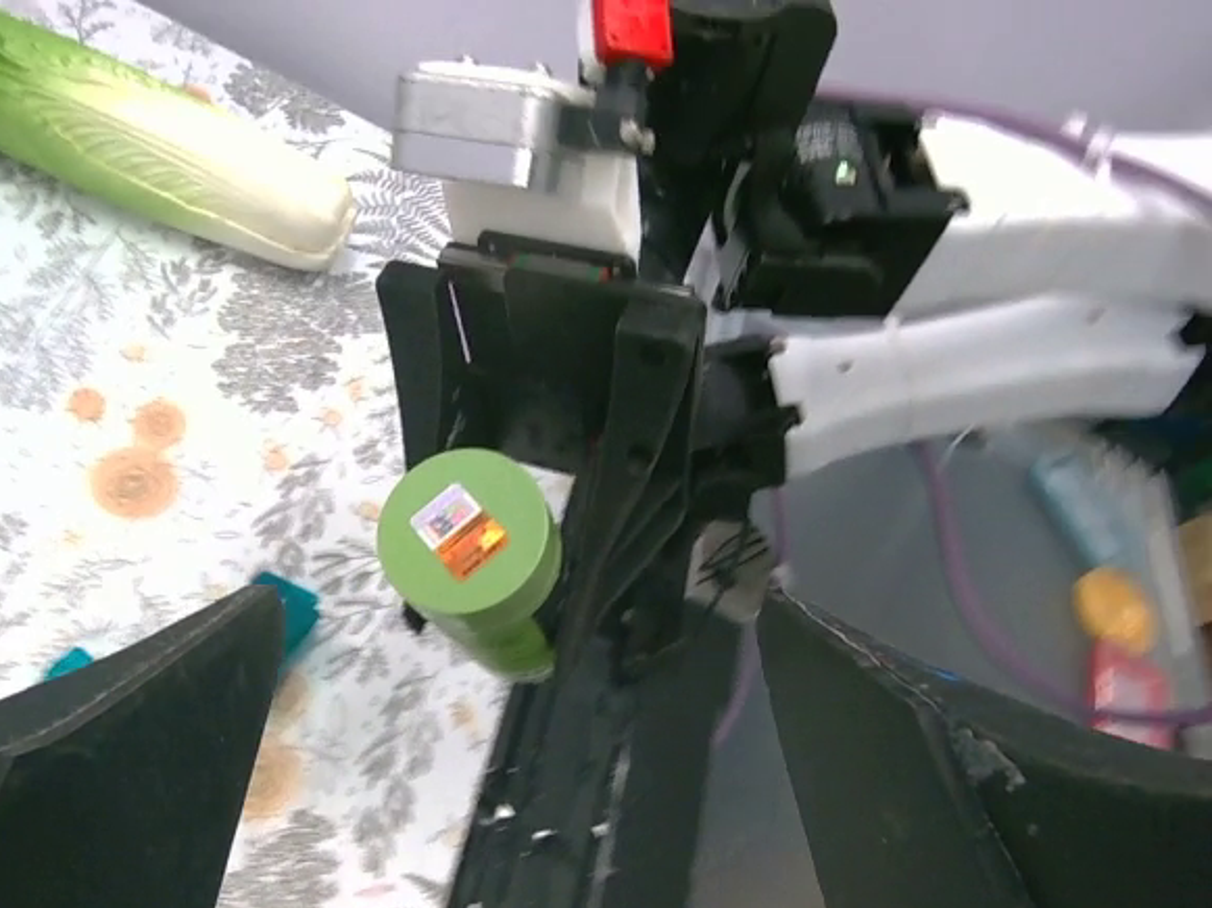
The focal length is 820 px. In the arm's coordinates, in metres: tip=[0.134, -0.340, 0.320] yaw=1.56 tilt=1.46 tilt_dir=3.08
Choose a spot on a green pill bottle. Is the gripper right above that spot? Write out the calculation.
Green pill bottle: pixel (468, 531)
Going straight down, the gripper lands at: (280, 863)
Gap right in the image ≈ 0.008 m
Gap up in the image ≈ 0.051 m
Image right, in the arm's axes = (cos(yaw), sin(yaw)) = (cos(1.56), sin(1.56)) = (0.011, 1.000)
Image up, in the arm's axes = (-sin(yaw), cos(yaw)) = (-1.000, 0.011)
Move = gap right × image right + gap up × image up = 0.008 × (0.011, 1.000) + 0.051 × (-1.000, 0.011) = (-0.051, 0.009) m
Target = tip + move = (0.134, -0.340) + (-0.051, 0.009) = (0.083, -0.331) m
Length of the move = √((-0.051)² + 0.009²) = 0.052 m
Lined up (within 0.02 m)? 0.052 ≥ 0.02, so no
